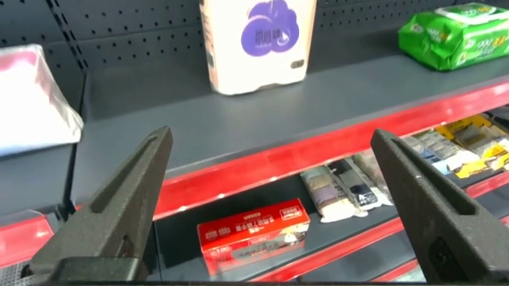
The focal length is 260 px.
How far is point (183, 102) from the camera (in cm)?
39.3
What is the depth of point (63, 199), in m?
0.27
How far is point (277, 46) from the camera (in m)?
0.37
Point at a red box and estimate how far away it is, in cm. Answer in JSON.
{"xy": [244, 237], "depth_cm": 55.8}
